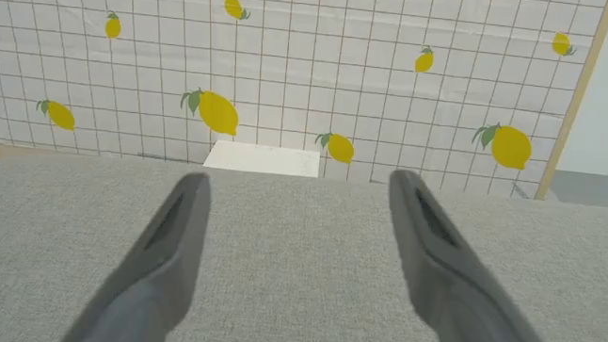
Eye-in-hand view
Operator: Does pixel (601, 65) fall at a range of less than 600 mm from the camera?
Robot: no
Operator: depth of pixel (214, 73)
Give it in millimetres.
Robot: 872 mm
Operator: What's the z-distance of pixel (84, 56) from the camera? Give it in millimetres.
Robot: 866 mm
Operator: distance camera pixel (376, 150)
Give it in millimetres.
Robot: 933 mm
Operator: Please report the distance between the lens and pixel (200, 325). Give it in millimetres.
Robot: 258 mm
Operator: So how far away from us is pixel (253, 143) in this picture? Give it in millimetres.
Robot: 942 mm
